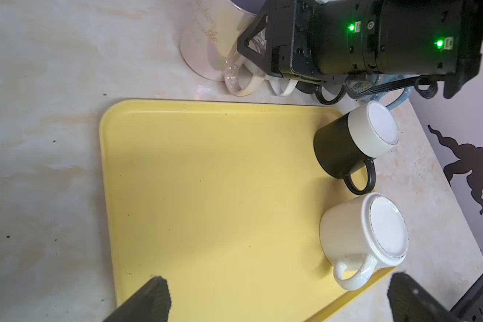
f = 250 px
If this photo were cut into a left photo and a right photo, which one, left or right, would the white mug at pixel (363, 226) mostly be missing from?
left

If your eyes travel down the frame, which of the white mug at pixel (363, 226) or the dark mug at pixel (360, 135) is the final one they meet?
the white mug

Would lifting the white mug at pixel (363, 226) straight up in the picture leave it on the right side of the image?
yes

From the camera's point of view, which way should the gripper move to reach the dark mug at pixel (360, 135), right or left?
right

